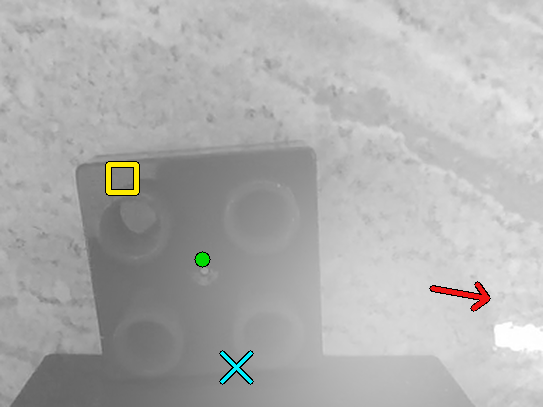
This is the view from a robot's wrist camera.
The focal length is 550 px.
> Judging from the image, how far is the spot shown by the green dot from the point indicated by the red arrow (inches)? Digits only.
1.8
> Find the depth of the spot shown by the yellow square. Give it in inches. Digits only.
2.8
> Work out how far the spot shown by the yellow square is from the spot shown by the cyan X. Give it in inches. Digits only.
1.2
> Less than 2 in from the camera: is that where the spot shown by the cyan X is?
No.
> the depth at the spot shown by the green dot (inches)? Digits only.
2.9
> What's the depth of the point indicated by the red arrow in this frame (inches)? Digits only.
3.4
